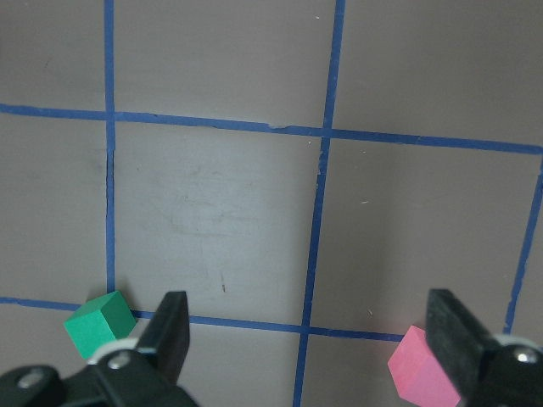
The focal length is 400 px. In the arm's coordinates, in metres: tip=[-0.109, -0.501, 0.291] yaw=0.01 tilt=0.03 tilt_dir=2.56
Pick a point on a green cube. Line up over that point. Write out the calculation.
Green cube: pixel (104, 320)
Going straight down, the gripper lands at: (300, 188)
Offset right in the picture ~ -0.209 m
Offset up in the picture ~ -0.134 m
Picture right, in the arm's axes = (cos(yaw), sin(yaw)) = (cos(0.01), sin(0.01)) = (1.000, 0.010)
Picture up, in the arm's axes = (-sin(yaw), cos(yaw)) = (-0.010, 1.000)
Move = offset right * picture right + offset up * picture up = -0.209 * (1.000, 0.010) + (-0.134) * (-0.010, 1.000) = (-0.208, -0.136) m
Target = tip + move = (-0.109, -0.501) + (-0.208, -0.136) = (-0.317, -0.637) m
Distance to move = sqrt((-0.208)**2 + (-0.136)**2) = 0.249 m
Already lined up (within 0.02 m)? 0.249 >= 0.02, so no
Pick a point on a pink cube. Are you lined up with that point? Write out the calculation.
Pink cube: pixel (421, 381)
Going straight down, the gripper lands at: (300, 188)
Offset right in the picture ~ 0.123 m
Offset up in the picture ~ -0.192 m
Picture right, in the arm's axes = (cos(yaw), sin(yaw)) = (cos(0.01), sin(0.01)) = (1.000, 0.010)
Picture up, in the arm's axes = (-sin(yaw), cos(yaw)) = (-0.010, 1.000)
Move = offset right * picture right + offset up * picture up = 0.123 * (1.000, 0.010) + (-0.192) * (-0.010, 1.000) = (0.125, -0.191) m
Target = tip + move = (-0.109, -0.501) + (0.125, -0.191) = (0.016, -0.692) m
Distance to move = sqrt(0.125**2 + (-0.191)**2) = 0.228 m
Lined up (within 0.02 m)? 0.228 >= 0.02, so no
